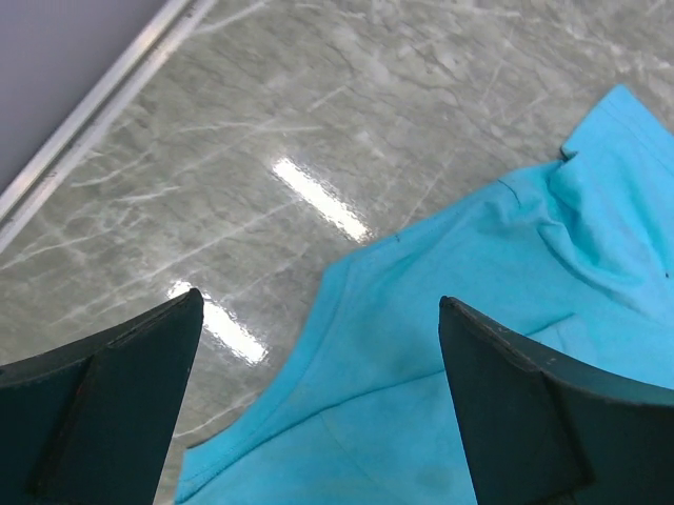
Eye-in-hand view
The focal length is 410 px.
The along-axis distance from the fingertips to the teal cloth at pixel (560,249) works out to 95 mm.
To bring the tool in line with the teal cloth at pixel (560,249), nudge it right.
